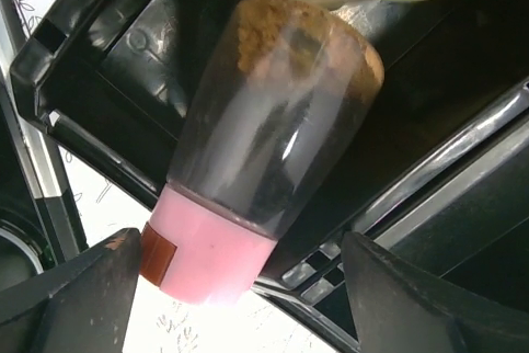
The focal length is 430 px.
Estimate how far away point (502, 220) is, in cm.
23.8
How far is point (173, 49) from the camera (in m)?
0.20
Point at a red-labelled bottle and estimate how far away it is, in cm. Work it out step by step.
Position in the image: (290, 86)
Endpoints: (178, 298), (326, 11)
Span in pixels = sqrt((326 - 178)**2 + (298 - 11)**2) = 323 px
True span ~ 10.5 cm
Depth = focal length * true span / span in pixels = 430 * 10.5 / 323 = 14.0 cm
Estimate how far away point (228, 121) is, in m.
0.14
